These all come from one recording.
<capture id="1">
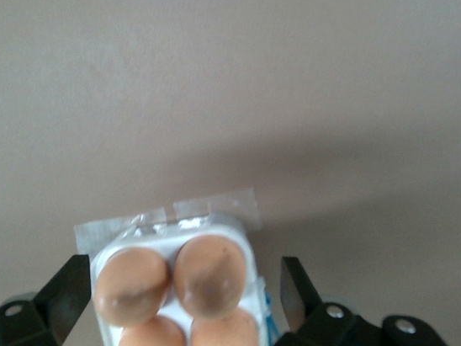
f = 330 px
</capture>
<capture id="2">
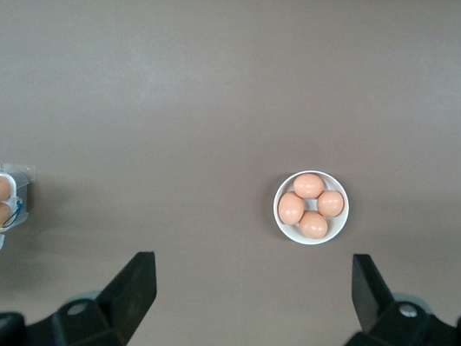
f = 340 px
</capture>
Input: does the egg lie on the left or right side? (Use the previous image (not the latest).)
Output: Left.
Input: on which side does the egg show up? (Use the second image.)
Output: Right.
